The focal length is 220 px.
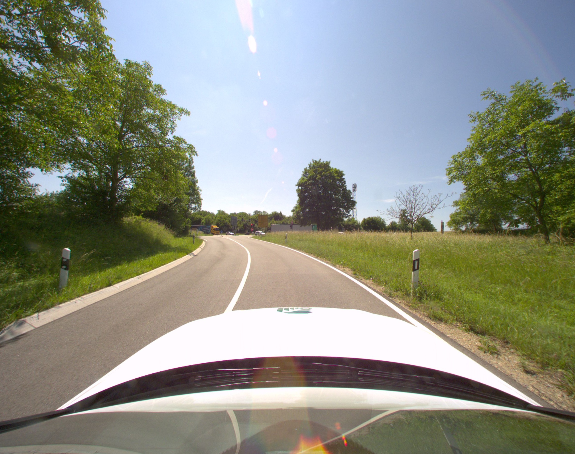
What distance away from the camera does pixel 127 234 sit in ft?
46.6

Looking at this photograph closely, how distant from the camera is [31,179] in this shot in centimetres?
683

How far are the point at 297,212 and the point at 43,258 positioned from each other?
33.3m

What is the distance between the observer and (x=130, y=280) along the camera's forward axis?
20.6 ft

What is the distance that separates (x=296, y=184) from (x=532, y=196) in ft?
105

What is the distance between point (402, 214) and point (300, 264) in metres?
14.2

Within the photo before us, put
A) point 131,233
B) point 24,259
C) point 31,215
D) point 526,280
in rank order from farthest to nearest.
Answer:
point 131,233
point 31,215
point 24,259
point 526,280

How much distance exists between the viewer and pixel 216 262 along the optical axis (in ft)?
32.2

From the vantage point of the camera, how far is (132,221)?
18.9 metres

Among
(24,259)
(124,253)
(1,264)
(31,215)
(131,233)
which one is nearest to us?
(1,264)

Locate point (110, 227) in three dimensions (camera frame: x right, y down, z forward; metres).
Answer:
(-11.21, 0.12, 13.33)

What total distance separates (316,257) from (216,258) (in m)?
5.20

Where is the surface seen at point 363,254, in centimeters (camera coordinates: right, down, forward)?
(389, 155, 1163)

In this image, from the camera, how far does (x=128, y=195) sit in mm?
14935

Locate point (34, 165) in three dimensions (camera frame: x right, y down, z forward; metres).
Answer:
(-8.18, -1.90, 6.84)

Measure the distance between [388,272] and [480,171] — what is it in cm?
1137

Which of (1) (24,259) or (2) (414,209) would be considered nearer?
(1) (24,259)

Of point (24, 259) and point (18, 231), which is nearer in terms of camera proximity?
point (24, 259)

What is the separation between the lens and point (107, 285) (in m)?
5.53

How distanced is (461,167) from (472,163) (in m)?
1.44

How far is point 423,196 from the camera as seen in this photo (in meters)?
18.1

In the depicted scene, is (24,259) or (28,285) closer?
(28,285)

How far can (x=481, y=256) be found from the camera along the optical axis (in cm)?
674
